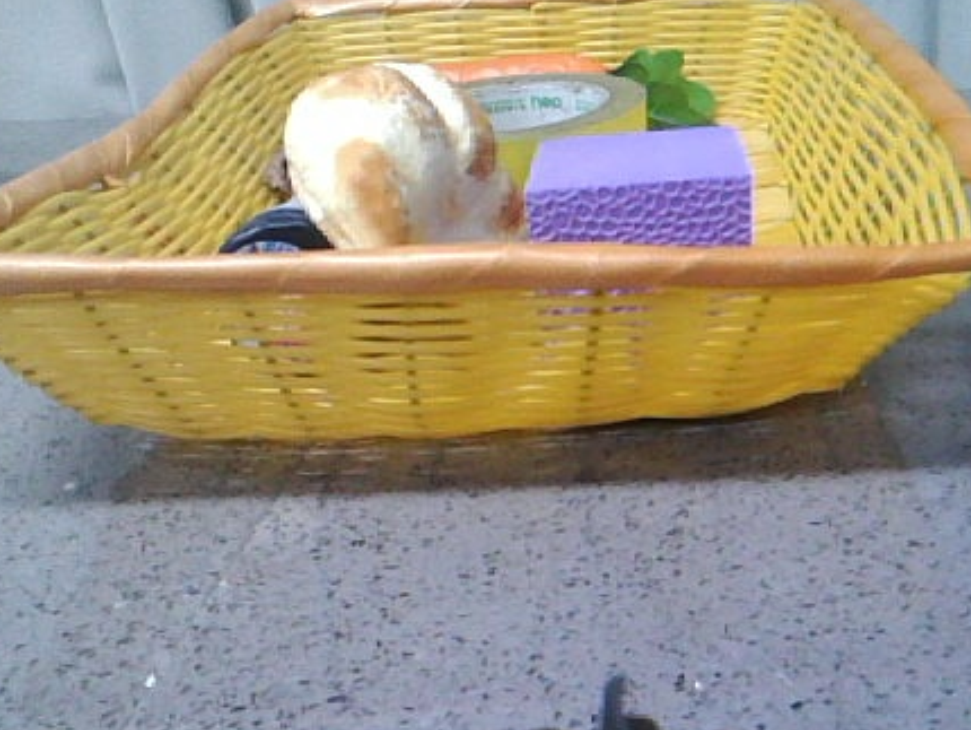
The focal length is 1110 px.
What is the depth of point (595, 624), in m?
0.246
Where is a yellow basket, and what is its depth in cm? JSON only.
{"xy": [448, 355], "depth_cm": 28.1}
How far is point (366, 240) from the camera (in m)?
0.292
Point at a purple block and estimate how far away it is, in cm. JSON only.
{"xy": [642, 188], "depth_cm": 29.0}
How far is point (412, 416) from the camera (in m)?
0.301
